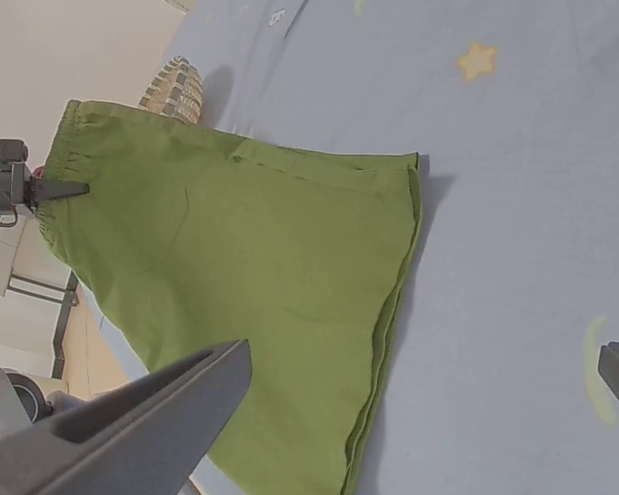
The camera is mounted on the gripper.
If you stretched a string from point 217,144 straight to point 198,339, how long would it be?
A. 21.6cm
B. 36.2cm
A
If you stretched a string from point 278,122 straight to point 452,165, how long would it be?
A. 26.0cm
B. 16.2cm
A
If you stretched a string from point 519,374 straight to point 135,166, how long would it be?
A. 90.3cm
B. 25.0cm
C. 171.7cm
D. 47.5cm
D
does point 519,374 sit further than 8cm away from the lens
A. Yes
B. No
A
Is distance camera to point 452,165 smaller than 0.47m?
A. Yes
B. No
A
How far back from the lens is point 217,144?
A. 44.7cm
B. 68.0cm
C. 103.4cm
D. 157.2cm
A
